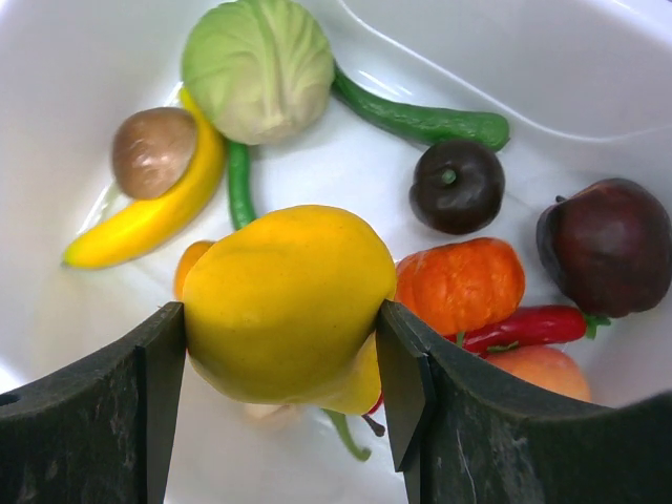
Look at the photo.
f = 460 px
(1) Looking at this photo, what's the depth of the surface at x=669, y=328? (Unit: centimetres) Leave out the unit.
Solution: 27.6
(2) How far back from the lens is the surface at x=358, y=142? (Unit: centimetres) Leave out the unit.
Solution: 35.0
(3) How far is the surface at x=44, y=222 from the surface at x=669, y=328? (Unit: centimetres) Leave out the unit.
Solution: 41.3
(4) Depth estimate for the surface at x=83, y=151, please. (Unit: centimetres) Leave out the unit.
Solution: 31.4
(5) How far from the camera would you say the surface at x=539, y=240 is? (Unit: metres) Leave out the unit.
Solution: 0.312
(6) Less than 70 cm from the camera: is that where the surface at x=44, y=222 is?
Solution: yes
